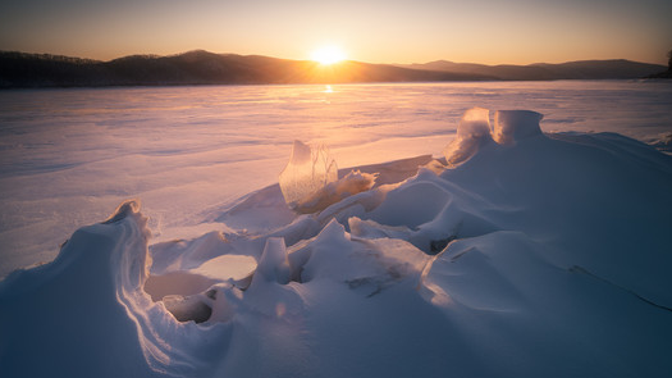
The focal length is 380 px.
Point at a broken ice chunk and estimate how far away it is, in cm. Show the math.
Location: (318, 180)
Endpoints: (279, 176), (373, 185)
Size in the image = √((373 − 279)² + (185 − 176)²) = 94 px
Physical size ≈ 50.0 cm
Distance = focal length × physical size / size in the image = 380 × 50.0 / 94 = 202.1 cm
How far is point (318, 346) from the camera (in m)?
0.963
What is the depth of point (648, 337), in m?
0.990
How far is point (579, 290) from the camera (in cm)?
112.8
